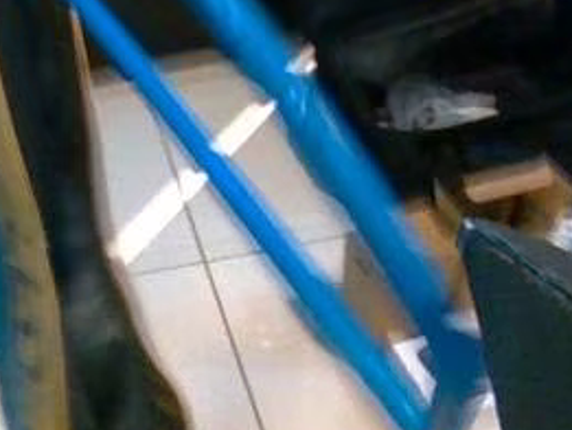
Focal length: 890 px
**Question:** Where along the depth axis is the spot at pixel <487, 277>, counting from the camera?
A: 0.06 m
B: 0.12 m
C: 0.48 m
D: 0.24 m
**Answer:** B: 0.12 m

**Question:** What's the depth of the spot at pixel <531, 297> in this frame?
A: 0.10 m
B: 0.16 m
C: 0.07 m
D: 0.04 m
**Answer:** A: 0.10 m

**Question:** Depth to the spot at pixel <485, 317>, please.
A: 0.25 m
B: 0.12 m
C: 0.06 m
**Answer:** B: 0.12 m

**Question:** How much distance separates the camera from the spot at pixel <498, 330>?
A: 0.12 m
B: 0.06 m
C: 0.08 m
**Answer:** A: 0.12 m

